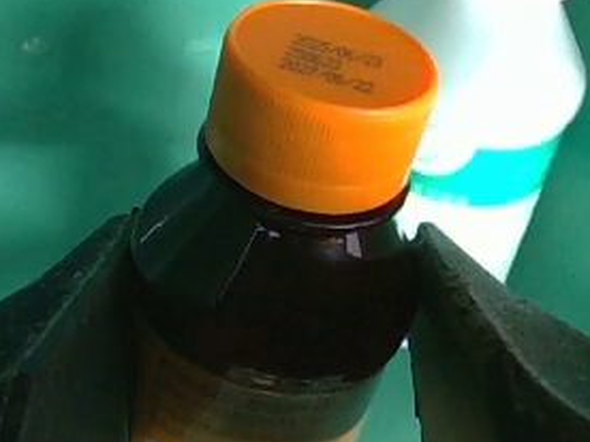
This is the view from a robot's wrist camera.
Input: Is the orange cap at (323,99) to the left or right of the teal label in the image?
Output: left
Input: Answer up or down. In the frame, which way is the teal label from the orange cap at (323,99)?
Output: down
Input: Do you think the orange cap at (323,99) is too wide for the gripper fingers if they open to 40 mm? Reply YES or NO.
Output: NO
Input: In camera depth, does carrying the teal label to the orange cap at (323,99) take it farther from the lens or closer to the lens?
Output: closer
